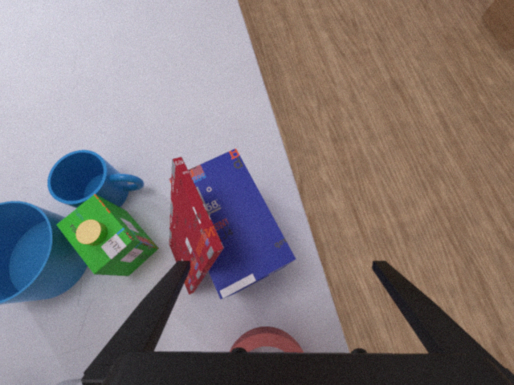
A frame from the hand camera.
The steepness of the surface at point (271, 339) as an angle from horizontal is 0°.
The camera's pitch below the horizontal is 71°.
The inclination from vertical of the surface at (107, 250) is 90°.
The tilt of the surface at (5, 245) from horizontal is 88°.
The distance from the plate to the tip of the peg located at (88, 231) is 1.4 centimetres.
